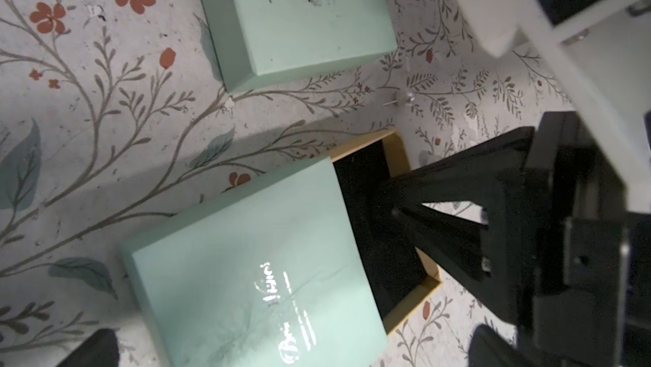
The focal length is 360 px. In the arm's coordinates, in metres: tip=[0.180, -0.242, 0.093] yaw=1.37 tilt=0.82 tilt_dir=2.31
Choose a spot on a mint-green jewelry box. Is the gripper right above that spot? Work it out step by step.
Mint-green jewelry box: pixel (246, 273)
Where the gripper would land: (228, 308)
Gap right in the image ≈ 0.008 m
Gap up in the image ≈ 0.012 m
Image right, in the arm's axes = (cos(yaw), sin(yaw)) = (cos(1.37), sin(1.37)) = (0.199, 0.980)
Image up, in the arm's axes = (-sin(yaw), cos(yaw)) = (-0.980, 0.199)
Move = gap right × image right + gap up × image up = 0.008 × (0.199, 0.980) + 0.012 × (-0.980, 0.199) = (-0.010, 0.010) m
Goal = tip + move = (0.180, -0.242) + (-0.010, 0.010) = (0.170, -0.232) m
Length of the move = √((-0.010)² + 0.010²) = 0.014 m
Lined up (within 0.02 m)? 0.014 < 0.02, so yes
